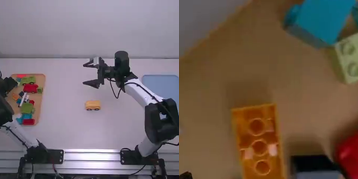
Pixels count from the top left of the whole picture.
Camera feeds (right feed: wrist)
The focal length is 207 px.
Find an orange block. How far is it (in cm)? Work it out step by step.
Location: (259, 146)
Edges: (238, 150), (280, 142)
Apparent span = sqrt((280 - 238)^2 + (150 - 142)^2) = 43 px
Physical span ≈ 3.1 cm
Distance from the camera = focal length * physical span / apparent span = 207 * 3.1 / 43 = 14.9 cm
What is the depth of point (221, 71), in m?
0.156
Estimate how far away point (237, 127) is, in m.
0.149
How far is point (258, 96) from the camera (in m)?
0.163
